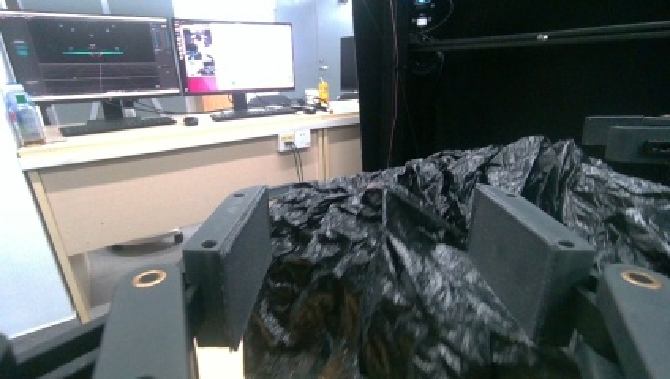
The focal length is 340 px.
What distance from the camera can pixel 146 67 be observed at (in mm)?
1563

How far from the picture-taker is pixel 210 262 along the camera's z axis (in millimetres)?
70

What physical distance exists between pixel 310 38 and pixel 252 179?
2.336m

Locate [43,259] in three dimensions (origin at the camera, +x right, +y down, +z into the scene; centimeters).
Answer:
(-104.9, 25.2, 122.0)

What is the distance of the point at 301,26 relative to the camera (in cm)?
333.5

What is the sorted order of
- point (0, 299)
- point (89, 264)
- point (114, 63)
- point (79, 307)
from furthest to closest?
point (89, 264) → point (114, 63) → point (79, 307) → point (0, 299)

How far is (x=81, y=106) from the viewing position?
5.586 feet

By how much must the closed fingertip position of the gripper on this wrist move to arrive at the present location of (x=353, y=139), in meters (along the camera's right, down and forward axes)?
(0.084, -0.277, 1.738)

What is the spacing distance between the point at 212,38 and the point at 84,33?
517 millimetres

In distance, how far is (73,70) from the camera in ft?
4.689

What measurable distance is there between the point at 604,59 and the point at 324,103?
4.174ft

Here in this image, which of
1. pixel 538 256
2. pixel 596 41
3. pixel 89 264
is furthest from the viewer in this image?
pixel 89 264

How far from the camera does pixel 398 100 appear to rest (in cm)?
151.4

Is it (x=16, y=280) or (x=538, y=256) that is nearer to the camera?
(x=538, y=256)

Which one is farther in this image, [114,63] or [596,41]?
[114,63]

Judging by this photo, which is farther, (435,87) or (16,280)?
(435,87)

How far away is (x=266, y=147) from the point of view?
1592 mm

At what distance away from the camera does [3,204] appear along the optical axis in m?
1.117

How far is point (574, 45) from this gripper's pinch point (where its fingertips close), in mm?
1302

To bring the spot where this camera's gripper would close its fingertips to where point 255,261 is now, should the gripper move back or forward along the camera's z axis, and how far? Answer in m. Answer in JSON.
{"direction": "back", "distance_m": 0.025}

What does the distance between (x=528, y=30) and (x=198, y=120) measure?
1390mm

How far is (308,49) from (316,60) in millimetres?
131

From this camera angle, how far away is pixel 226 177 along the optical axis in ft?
5.025

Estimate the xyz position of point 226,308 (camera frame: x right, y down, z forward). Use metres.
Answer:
(-0.023, 0.025, 0.072)

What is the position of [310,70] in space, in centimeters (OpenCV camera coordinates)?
(-25.6, -120.9, 346.7)

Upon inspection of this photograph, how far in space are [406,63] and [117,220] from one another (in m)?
1.360

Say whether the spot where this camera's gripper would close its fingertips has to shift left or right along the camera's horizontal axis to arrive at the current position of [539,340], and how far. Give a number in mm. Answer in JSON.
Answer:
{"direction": "right", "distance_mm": 35}
